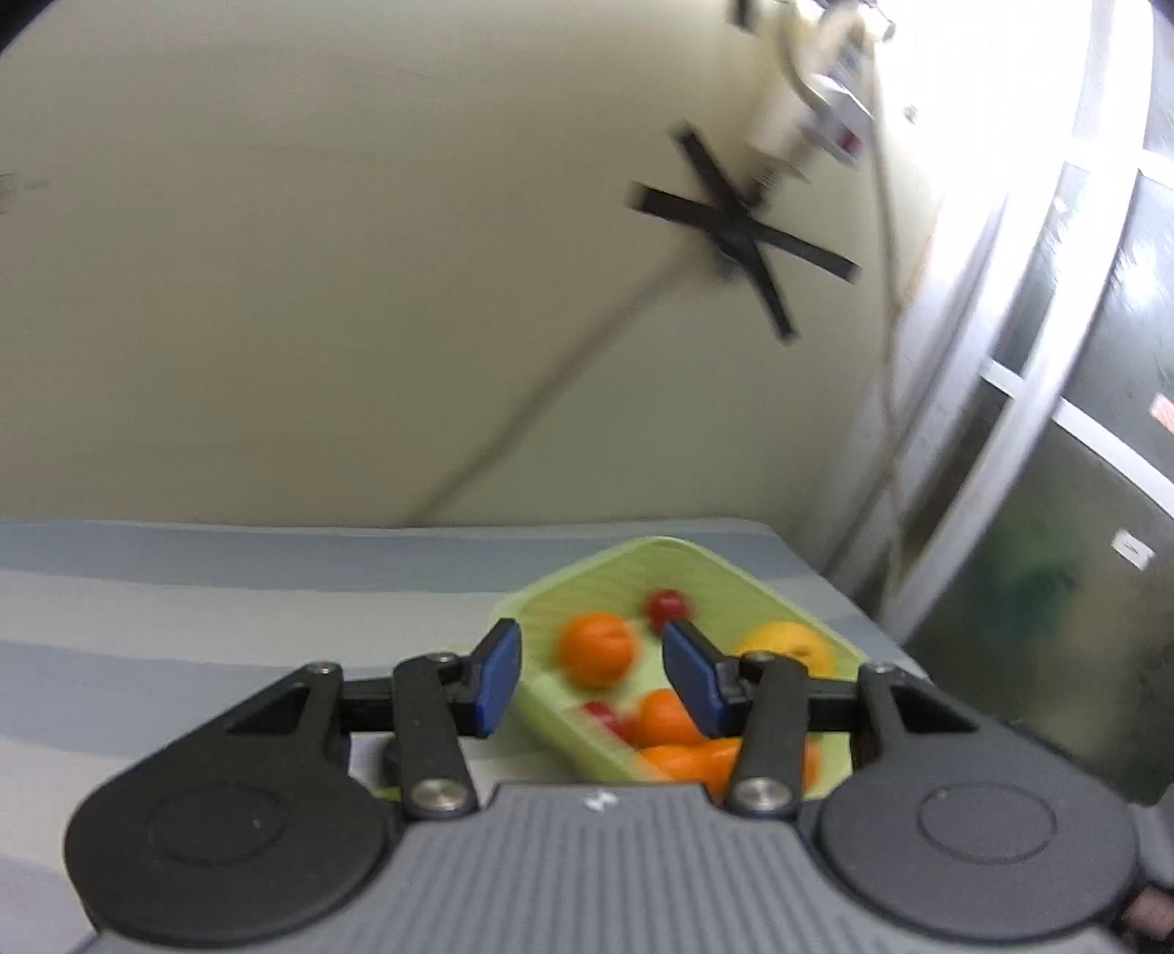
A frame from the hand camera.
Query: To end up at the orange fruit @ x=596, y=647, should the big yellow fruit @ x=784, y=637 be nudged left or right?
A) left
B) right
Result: A
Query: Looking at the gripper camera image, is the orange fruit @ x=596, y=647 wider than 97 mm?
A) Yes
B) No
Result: B
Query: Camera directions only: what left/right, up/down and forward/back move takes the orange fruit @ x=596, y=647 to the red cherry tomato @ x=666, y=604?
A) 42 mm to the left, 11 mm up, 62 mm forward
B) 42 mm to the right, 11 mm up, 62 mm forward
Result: B
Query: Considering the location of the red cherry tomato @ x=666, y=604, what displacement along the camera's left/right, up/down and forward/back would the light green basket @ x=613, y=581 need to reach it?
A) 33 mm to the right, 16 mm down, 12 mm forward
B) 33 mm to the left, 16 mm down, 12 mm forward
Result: A
